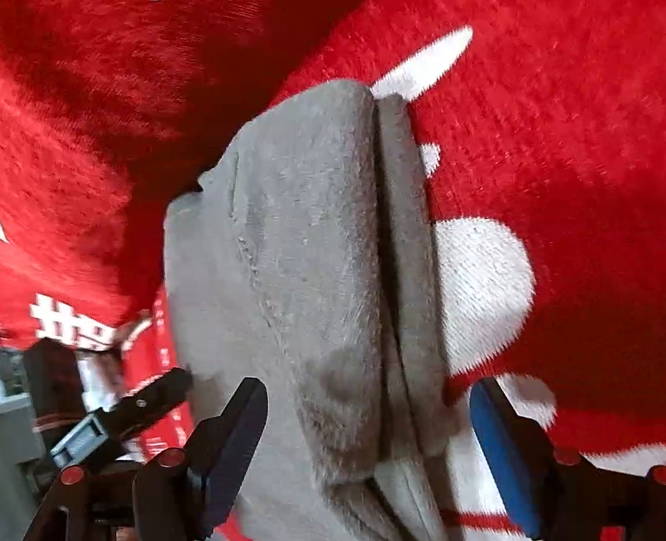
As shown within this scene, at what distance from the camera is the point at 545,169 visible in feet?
0.38

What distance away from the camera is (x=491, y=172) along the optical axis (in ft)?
0.43

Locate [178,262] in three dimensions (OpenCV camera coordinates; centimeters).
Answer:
(-12.3, -0.8, 27.6)

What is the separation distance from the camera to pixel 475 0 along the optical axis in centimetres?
12.5

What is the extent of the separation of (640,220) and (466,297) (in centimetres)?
7.5

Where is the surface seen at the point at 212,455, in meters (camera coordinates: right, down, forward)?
(-0.030, 0.044, 0.077)

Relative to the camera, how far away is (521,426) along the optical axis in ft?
0.27

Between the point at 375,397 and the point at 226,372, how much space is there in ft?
0.41

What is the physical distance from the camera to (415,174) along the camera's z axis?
0.487ft

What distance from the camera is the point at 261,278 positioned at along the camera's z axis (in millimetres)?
177

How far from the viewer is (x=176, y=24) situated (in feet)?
0.47

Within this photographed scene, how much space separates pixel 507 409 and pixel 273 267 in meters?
0.12

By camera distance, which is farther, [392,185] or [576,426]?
[392,185]

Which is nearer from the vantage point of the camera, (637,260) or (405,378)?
(637,260)

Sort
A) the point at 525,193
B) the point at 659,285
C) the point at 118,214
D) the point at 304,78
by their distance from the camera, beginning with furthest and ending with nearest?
the point at 118,214 > the point at 304,78 > the point at 525,193 > the point at 659,285

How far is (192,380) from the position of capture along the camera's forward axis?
0.836 feet

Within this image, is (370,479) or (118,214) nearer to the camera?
(370,479)

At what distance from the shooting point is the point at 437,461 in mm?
148

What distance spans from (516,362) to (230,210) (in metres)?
0.17

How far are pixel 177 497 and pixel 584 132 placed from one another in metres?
0.16

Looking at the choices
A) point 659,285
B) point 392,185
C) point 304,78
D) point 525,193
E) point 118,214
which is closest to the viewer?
point 659,285

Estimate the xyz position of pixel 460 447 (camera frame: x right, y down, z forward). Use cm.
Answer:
(5.5, 7.7, 13.9)

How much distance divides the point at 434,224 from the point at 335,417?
0.09m
